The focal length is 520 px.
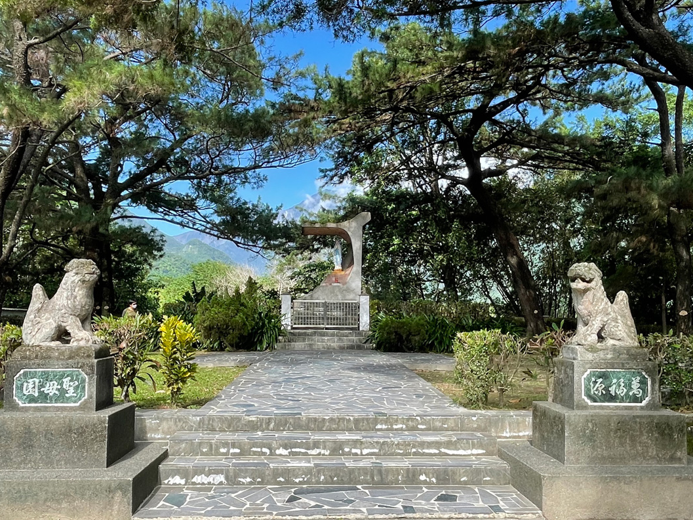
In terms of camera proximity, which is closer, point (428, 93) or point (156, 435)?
point (156, 435)

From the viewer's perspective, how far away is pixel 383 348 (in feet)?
39.8

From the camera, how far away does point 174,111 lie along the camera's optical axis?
1310 cm

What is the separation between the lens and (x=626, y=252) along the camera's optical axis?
14.4 metres

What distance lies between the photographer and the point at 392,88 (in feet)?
31.3

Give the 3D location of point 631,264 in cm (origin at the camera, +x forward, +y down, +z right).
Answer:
(1470, 13, 805)

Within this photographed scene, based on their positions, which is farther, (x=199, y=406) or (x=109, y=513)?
(x=199, y=406)

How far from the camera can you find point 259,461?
4488mm

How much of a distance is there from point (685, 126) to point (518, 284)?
569 inches

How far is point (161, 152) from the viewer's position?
13.3 m

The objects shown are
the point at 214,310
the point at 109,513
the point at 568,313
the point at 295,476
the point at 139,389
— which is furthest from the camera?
the point at 568,313

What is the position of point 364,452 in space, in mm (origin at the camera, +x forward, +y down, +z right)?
(4678, 1756, 160)

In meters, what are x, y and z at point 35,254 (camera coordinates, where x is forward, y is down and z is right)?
(17.04, -0.19, -10.37)

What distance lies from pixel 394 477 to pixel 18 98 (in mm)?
7949

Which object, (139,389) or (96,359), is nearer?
(96,359)

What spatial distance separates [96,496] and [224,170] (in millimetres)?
11165

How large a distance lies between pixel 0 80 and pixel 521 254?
12012 millimetres

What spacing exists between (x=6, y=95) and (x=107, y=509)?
7.16 meters

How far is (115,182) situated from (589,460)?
14256 millimetres

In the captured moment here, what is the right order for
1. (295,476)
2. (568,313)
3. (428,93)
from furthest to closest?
(568,313) > (428,93) > (295,476)

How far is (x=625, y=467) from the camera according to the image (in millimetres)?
3973

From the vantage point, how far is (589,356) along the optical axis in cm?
415

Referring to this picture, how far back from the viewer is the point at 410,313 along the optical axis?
569 inches
